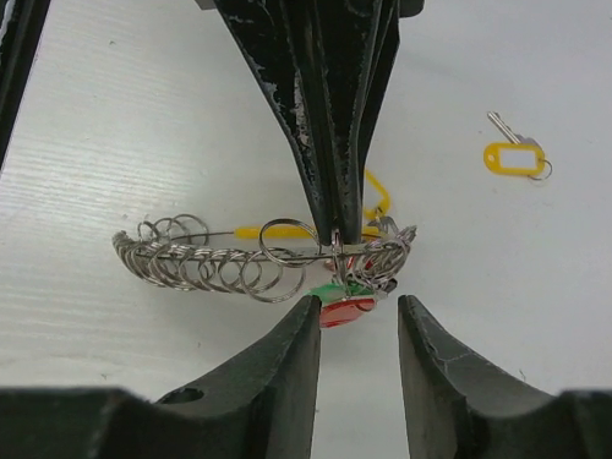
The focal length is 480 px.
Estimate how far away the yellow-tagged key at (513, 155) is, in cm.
35.6
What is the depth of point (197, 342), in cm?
24.5
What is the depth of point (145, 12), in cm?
27.0
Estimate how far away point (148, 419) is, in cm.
3.6
